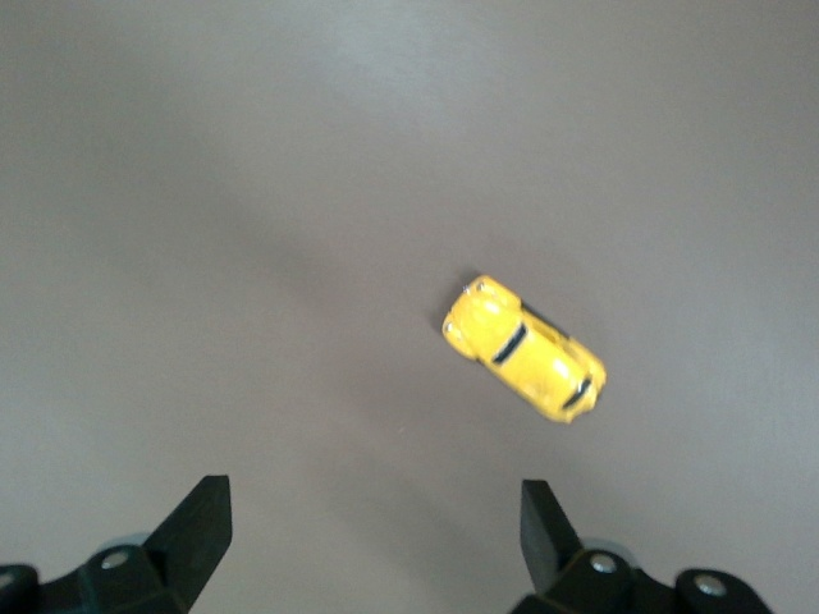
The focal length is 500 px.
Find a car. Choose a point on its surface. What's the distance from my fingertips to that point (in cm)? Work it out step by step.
Where the fingertips would meet: pixel (380, 489), depth ≈ 16.4 cm
Car: pixel (524, 348), depth ≈ 28.1 cm
Forward = object depth − fingertip depth = 28.1 − 16.4 = 11.7 cm
Right of the fingertips ≈ 7.4 cm
Down from the fingertips ≈ -3.7 cm
Total distance = √(forward² + right² + down²) = √(11.7² + 7.4² + (-3.7)²) = 14.3 cm
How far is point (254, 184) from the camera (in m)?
0.312
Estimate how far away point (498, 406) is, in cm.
32.5
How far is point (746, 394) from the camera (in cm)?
31.0
